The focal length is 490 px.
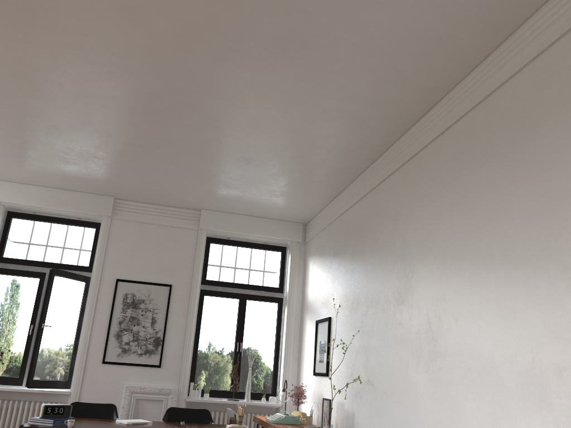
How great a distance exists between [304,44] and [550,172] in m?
2.13

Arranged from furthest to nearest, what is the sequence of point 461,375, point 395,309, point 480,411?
point 395,309
point 461,375
point 480,411

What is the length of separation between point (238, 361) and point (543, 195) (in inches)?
238

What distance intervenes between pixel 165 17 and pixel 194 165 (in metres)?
2.93

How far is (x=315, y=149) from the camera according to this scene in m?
5.98

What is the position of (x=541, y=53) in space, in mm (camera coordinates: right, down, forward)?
(1800, -1206, 3474)

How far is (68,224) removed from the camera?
8.31 meters

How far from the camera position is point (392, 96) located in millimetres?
4753

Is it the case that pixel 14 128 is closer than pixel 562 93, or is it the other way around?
pixel 562 93

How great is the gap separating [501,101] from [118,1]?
3.04 metres

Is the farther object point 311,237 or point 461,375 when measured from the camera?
point 311,237

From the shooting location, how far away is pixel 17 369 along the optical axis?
7555 mm

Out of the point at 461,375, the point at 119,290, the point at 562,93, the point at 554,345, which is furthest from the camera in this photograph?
the point at 119,290

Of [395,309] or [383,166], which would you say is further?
[383,166]

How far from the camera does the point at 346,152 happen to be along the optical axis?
5994 mm

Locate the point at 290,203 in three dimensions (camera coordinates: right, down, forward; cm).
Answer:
(8, -34, 793)

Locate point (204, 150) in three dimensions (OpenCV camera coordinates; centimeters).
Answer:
(-102, -93, 623)

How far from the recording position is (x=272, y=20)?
12.6 ft

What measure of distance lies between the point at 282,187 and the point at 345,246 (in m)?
1.29

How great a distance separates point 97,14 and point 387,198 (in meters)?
3.49

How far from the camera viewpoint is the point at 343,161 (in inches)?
246

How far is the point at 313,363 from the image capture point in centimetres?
755

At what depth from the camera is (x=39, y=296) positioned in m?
7.88
